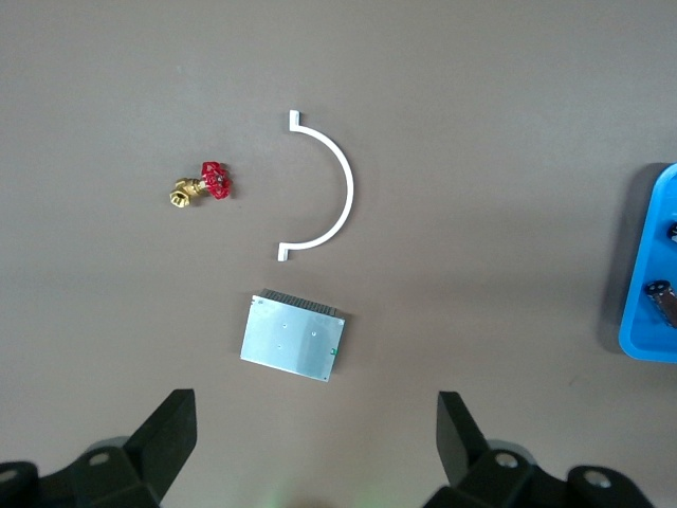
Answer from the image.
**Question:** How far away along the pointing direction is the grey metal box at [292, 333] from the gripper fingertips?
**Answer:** About 39.5 centimeters along the axis.

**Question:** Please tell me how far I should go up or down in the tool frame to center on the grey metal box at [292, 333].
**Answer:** The gripper's vertical error to the grey metal box at [292, 333], expressed in its own frame, is 7.7 centimeters down.

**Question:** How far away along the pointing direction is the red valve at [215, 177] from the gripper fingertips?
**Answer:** About 37.0 centimeters along the axis.

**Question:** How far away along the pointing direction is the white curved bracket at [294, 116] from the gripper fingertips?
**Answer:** About 37.7 centimeters along the axis.

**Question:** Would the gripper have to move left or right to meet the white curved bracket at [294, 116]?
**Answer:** Left, that's it.

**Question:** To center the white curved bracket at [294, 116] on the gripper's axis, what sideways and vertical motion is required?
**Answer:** It's 5.1 centimeters left and 21.0 centimeters up in the gripper's frame.

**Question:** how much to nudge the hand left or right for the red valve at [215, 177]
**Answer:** 15.2 centimeters left, roughly.

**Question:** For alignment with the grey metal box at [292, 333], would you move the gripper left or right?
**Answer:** The grey metal box at [292, 333]? left.

